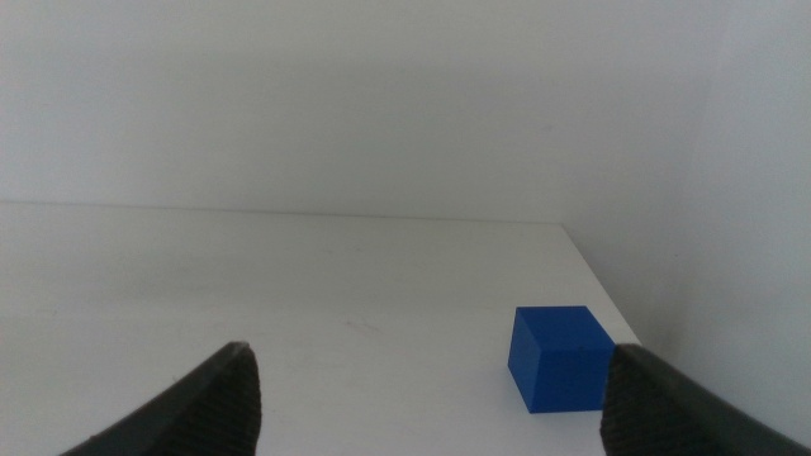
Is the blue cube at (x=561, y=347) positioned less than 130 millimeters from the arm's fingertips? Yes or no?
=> No.
